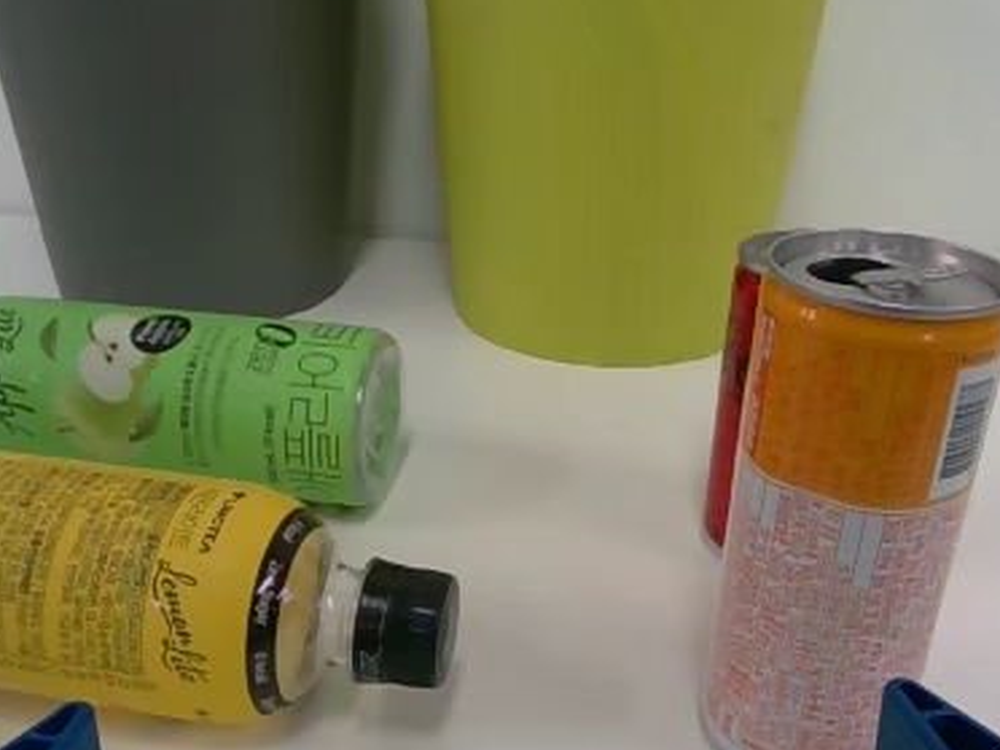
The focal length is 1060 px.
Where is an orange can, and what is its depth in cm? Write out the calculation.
Location: (856, 509)
Edge pixels: (730, 502), (960, 526)
Size in pixels = sqrt((960 - 730)^2 + (526 - 502)^2) = 231 px
Physical size: about 5.1 cm
Depth = focal length * physical size / size in pixels = 1060 * 5.1 / 231 = 23.4 cm
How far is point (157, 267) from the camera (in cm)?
51.1
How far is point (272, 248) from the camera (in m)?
0.526
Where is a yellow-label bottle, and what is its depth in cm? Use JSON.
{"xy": [103, 579], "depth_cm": 25.5}
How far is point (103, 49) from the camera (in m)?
0.455
